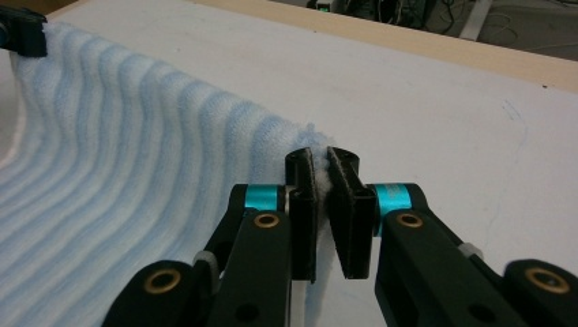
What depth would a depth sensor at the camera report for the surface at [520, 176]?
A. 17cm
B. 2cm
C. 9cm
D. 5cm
A.
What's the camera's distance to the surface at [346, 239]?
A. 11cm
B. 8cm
B.
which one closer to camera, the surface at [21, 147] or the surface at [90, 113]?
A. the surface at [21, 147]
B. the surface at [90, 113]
B.
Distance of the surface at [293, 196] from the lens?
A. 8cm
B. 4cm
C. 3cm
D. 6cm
A.
